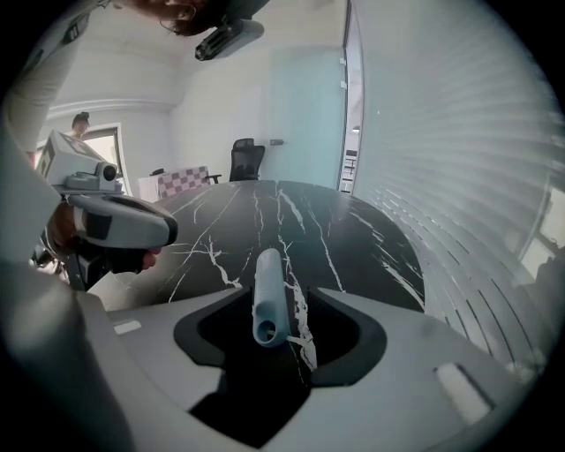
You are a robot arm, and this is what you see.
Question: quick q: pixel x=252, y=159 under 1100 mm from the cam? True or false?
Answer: False

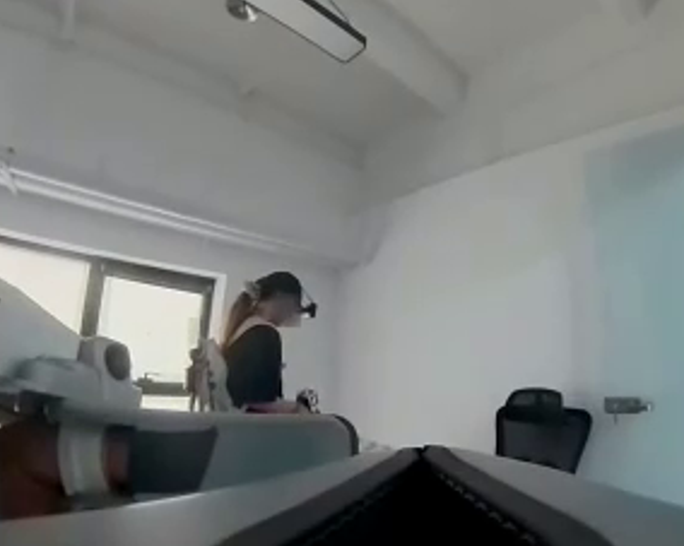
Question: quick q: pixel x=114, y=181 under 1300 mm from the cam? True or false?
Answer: False

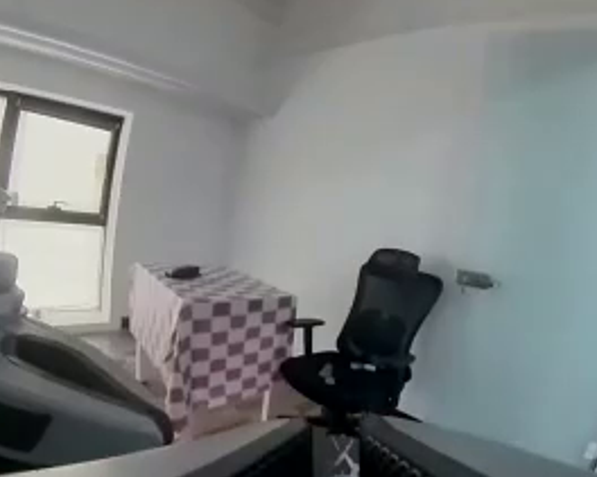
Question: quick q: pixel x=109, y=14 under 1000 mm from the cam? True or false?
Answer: False

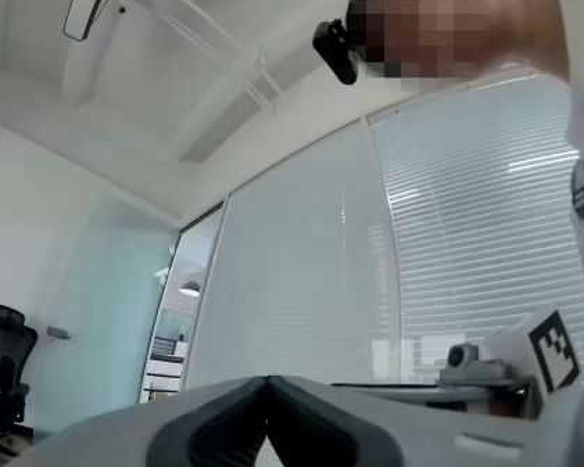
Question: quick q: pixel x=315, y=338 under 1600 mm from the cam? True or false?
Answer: True

